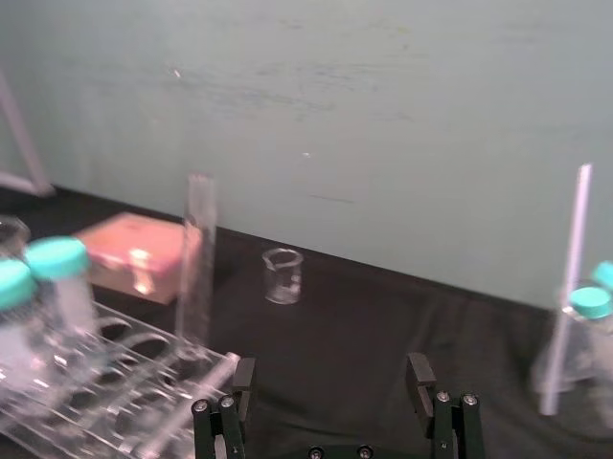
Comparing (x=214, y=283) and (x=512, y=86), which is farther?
(x=512, y=86)

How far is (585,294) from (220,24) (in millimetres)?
770

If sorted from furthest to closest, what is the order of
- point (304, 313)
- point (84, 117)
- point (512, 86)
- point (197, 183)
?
1. point (84, 117)
2. point (512, 86)
3. point (304, 313)
4. point (197, 183)

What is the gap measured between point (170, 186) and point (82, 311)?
2.528 feet

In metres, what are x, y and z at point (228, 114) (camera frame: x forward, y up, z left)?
(0.822, 0.266, 0.179)

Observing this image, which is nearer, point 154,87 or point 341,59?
point 341,59

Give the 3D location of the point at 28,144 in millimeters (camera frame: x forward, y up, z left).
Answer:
(652, 159, 492)

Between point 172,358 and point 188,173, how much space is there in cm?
76.5

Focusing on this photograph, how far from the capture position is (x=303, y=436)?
272 millimetres

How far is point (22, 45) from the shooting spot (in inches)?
39.44

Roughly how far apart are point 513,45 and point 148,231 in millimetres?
588

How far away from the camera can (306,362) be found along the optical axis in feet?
1.107

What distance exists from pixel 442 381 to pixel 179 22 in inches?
32.75

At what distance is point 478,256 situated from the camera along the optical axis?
717 mm

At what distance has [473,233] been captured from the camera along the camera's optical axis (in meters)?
0.704

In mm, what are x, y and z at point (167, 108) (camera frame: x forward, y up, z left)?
(886, 300, 338)

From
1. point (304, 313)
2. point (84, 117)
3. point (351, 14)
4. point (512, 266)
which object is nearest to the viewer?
point (304, 313)

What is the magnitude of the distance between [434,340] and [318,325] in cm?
11.5

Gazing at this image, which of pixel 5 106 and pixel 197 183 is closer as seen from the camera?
pixel 197 183

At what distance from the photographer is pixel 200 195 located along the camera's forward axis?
0.211m

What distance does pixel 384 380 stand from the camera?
1.058 ft

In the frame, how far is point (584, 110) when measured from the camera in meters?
0.565

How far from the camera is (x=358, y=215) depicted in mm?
788
